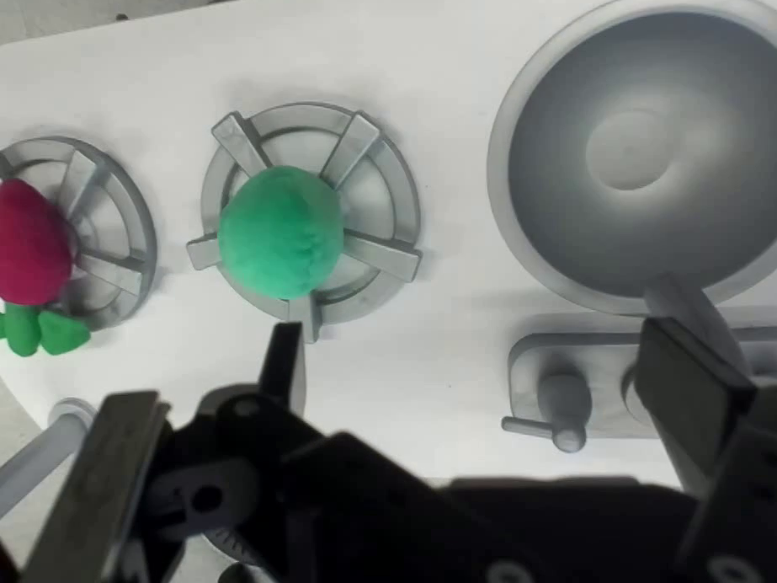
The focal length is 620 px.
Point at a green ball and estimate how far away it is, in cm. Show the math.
Position in the image: (283, 227)
Edge pixels: (253, 291), (309, 173)
Apparent span = √((309 - 253)² + (291 - 173)²) = 131 px
Actual span ≈ 6.8 cm
Depth = focal length · actual span / apparent span = 620 · 6.8 / 131 = 32.2 cm
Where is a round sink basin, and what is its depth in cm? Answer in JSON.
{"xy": [664, 156], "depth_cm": 34.2}
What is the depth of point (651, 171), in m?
0.346
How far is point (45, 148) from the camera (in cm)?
39.3
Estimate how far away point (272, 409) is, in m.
0.114
